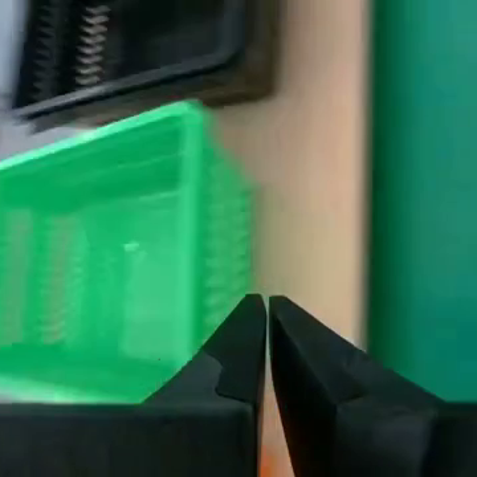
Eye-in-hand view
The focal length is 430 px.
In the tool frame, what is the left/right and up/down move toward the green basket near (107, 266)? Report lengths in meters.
It's 0.079 m to the left and 0.042 m down.
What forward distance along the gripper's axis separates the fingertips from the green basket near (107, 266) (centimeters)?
13.0 cm from the fingertips.
